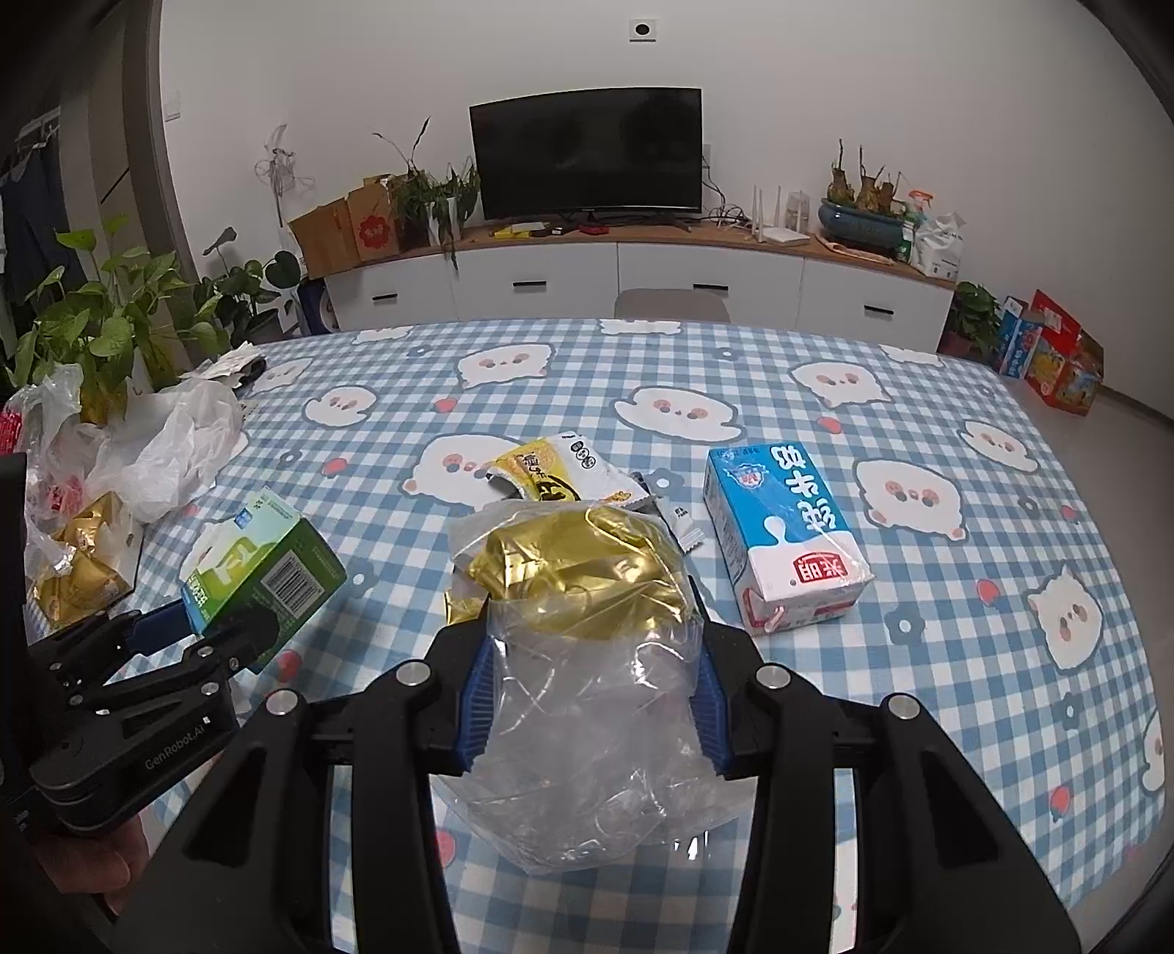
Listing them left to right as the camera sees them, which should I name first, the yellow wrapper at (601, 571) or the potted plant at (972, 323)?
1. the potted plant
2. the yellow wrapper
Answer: 2.
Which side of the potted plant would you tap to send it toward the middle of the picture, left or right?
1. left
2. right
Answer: 2.
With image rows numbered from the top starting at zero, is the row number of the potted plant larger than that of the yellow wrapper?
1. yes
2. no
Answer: 2.
